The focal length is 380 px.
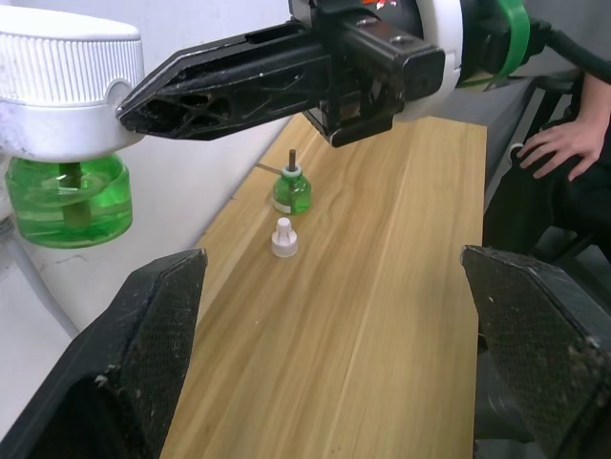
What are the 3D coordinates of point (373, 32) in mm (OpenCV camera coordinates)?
(22, -57, 112)

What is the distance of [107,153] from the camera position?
12.9 centimetres

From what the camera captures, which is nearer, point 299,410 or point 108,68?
point 108,68

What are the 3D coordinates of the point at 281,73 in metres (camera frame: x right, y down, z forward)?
(-0.007, -0.051, 0.126)

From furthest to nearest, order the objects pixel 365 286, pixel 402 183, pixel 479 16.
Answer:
1. pixel 402 183
2. pixel 365 286
3. pixel 479 16

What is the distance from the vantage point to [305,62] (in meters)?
0.127

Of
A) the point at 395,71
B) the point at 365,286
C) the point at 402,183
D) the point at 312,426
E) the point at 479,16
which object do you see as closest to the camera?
the point at 395,71

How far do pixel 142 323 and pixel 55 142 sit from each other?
8.3 cm

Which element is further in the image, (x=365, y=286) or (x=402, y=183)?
(x=402, y=183)

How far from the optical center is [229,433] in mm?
271

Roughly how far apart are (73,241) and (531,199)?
3.088 feet

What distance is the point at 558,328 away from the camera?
0.066m

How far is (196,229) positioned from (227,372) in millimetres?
169

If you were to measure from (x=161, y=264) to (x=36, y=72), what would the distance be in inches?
2.87

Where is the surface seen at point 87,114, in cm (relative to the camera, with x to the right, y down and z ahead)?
(-6.6, -3.5, 11.8)

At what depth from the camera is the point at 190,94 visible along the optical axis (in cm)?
12.0

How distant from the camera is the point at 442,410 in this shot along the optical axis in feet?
0.923

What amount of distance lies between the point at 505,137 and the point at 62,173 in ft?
3.113

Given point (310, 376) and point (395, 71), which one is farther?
point (310, 376)

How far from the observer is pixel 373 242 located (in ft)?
1.333

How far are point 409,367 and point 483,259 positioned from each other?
0.797ft

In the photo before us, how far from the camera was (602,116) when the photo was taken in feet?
2.270

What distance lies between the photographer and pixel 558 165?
78.5 centimetres
